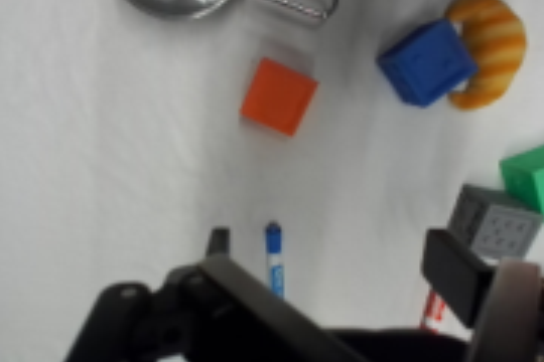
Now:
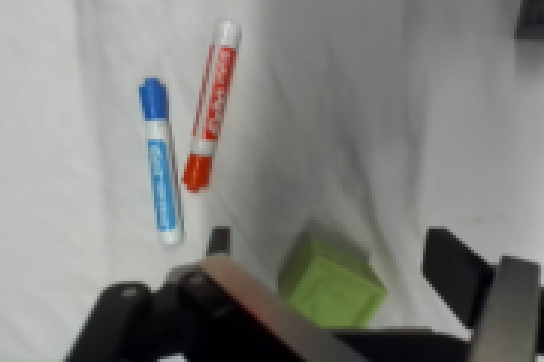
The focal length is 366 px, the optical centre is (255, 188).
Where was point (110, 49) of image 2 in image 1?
[187, 199]
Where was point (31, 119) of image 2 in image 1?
[127, 233]
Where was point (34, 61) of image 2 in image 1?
[135, 200]
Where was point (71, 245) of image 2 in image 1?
hidden
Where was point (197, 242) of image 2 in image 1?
hidden
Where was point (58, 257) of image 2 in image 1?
hidden
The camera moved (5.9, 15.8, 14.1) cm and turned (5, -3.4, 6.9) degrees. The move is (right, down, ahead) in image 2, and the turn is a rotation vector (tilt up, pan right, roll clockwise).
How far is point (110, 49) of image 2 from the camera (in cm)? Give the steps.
Same point in image 1: (187, 199)
Lens distortion: small
Without the rotation = (187, 199) rotated by (-5, 3.4, -6.9) degrees = (213, 238)
Shift in y = 238 - 49 = 189 px
Pixels from centre = 238 - 188 = 50 px
Depth = (focal length * move down - pixels from centre * move ahead) / shift = (366 * 15.8 - 50 * 14.1) / 189 = (5782.8 - 705) / 189 = 5077.8 / 189 = 26.9 cm
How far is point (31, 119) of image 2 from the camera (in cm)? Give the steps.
Same point in image 1: (127, 233)
Lens distortion: small
Without the rotation = (127, 233) rotated by (-5, 3.4, -6.9) degrees = (157, 278)
Shift in y = 278 - 119 = 159 px
Pixels from centre = 278 - 188 = 90 px
Depth = (focal length * move down - pixels from centre * move ahead) / shift = (366 * 15.8 - 90 * 14.1) / 159 = (5782.8 - 1269) / 159 = 4513.8 / 159 = 28.4 cm
